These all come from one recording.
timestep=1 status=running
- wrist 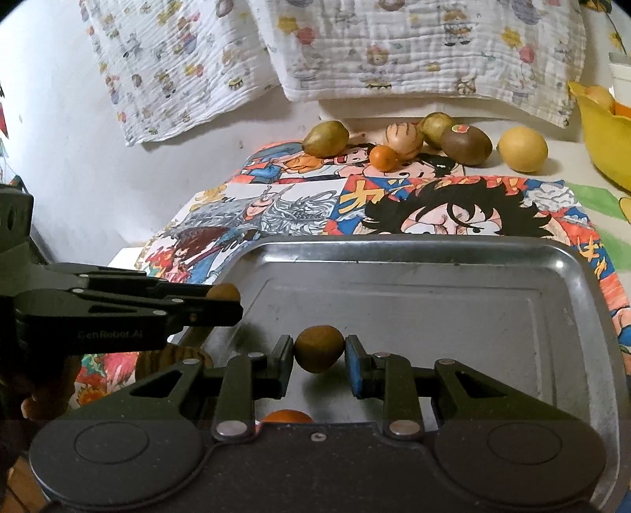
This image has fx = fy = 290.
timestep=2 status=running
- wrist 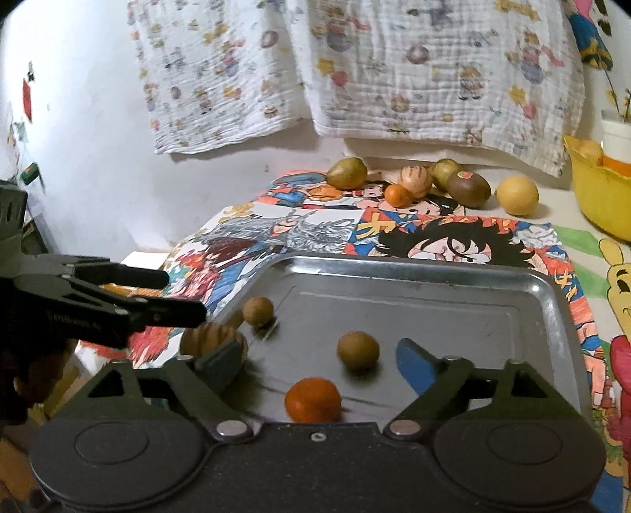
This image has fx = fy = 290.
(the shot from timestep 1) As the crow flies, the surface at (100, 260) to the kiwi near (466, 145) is 171.5 cm.
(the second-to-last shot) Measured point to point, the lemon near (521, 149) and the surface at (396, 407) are 32.4 cm apart.
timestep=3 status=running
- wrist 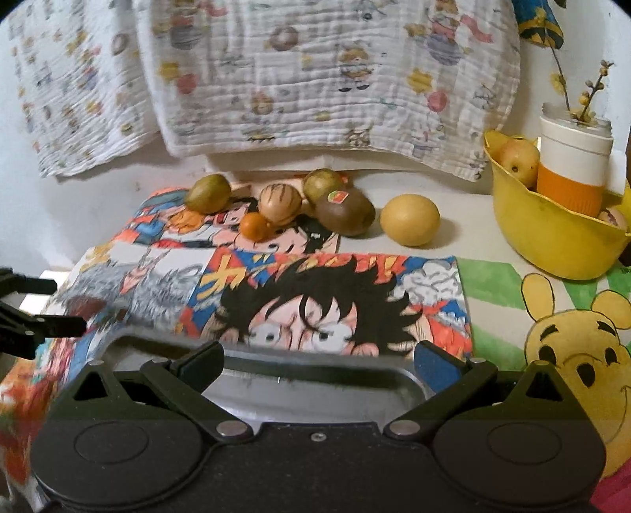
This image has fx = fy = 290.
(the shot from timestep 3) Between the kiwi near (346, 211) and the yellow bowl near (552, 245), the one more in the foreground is the yellow bowl.
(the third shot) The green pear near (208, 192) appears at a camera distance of 38.0 cm.
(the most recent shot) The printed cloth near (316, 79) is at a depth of 29.6 cm.
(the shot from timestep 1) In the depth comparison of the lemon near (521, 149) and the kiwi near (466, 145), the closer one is the lemon.
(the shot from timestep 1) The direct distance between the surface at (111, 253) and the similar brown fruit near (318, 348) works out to 149.7 cm.
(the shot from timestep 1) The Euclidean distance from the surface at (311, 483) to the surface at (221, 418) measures 2.8 cm.
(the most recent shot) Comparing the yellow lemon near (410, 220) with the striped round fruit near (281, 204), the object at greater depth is the striped round fruit.
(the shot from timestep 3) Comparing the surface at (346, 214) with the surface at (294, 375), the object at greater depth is the surface at (346, 214).
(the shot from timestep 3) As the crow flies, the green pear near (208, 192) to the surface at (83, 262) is 22.9 cm.
